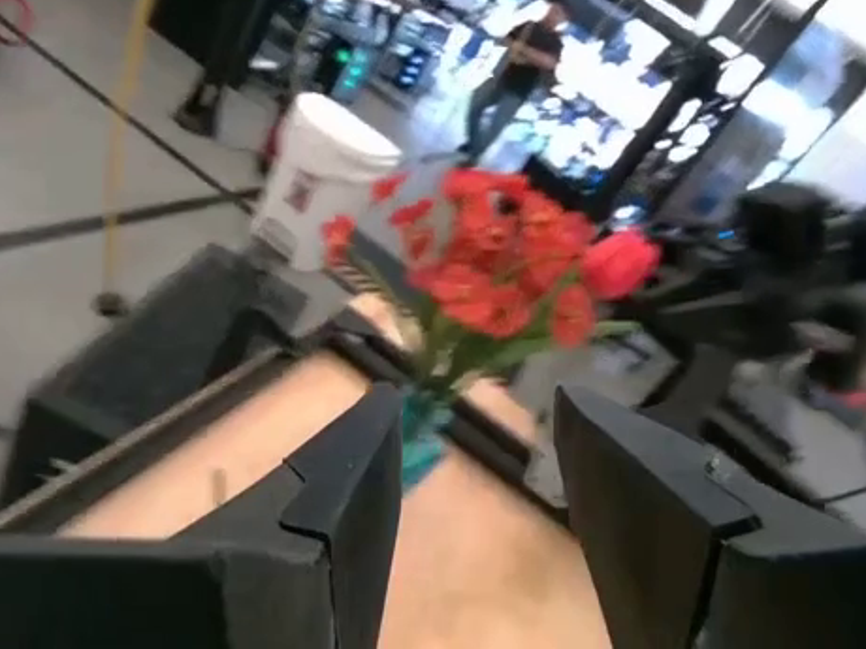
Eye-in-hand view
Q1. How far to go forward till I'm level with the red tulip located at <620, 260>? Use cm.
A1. 27.9 cm

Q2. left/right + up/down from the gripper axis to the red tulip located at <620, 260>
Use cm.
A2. 11.4 cm right; 4.3 cm down

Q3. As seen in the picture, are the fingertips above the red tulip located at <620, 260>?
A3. no

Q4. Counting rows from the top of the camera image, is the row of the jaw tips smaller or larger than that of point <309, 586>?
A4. smaller

